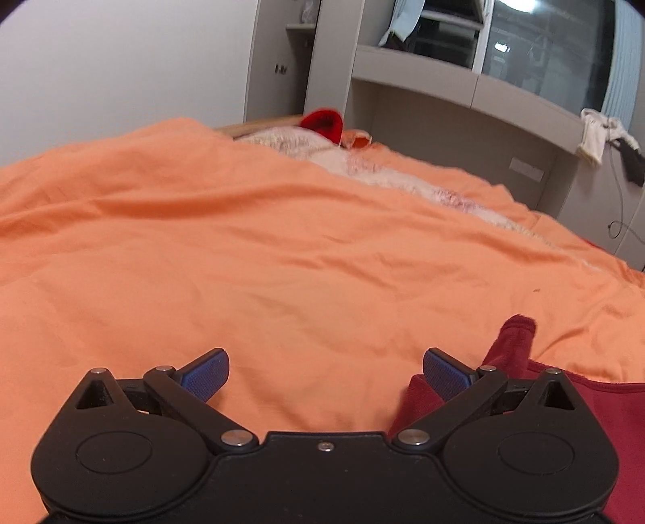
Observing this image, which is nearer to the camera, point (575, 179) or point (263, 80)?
point (575, 179)

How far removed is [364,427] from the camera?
0.166 meters

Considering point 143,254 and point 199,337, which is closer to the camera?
point 199,337

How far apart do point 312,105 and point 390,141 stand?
0.680 metres

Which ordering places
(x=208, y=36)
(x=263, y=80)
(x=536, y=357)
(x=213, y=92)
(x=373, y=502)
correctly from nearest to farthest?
1. (x=373, y=502)
2. (x=536, y=357)
3. (x=208, y=36)
4. (x=213, y=92)
5. (x=263, y=80)

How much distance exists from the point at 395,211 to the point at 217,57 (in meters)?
1.536

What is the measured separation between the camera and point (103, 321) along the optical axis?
0.168 meters

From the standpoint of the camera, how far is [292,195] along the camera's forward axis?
1.269 feet

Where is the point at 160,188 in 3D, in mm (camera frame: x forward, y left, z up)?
(344, 223, 121)

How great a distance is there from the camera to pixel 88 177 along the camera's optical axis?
0.917 feet

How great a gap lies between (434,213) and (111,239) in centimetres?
43.2

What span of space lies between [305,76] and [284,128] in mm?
1468

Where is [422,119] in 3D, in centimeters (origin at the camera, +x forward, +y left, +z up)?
(183.4, -66.4, 111.9)

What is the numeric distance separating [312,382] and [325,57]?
1.851 metres

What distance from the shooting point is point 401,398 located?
18.9 centimetres

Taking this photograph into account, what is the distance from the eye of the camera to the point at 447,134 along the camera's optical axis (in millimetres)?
1807

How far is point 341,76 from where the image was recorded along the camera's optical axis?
1463mm

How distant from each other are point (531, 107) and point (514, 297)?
4.732 ft

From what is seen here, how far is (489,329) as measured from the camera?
0.876 ft

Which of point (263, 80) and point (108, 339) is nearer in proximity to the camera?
point (108, 339)

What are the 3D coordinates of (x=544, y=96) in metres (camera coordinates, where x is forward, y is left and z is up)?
(1.511, -1.639, 1.378)

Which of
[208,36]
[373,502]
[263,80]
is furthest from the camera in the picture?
[263,80]

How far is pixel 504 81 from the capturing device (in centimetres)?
160.3
